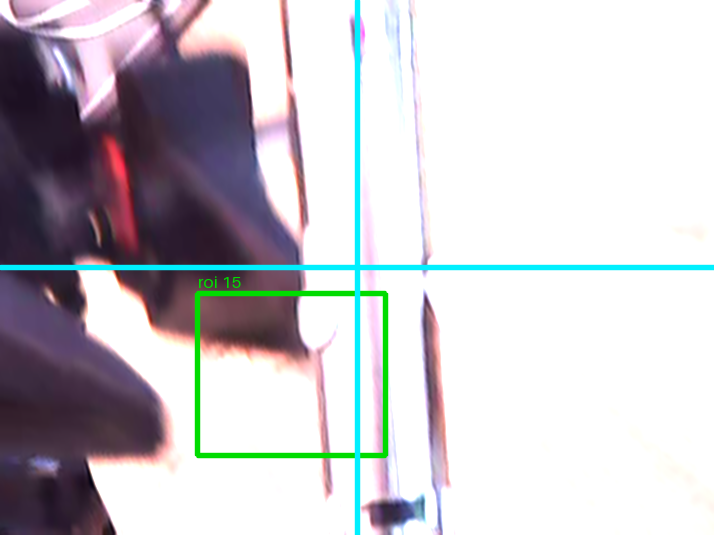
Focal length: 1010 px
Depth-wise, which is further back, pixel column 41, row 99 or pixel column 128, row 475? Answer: Pixel column 128, row 475.
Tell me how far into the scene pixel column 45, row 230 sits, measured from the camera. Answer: About 207 mm.
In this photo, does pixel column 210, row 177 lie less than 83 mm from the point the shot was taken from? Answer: No.
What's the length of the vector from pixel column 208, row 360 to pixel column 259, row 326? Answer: About 304 mm.
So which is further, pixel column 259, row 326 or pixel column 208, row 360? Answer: Pixel column 208, row 360.
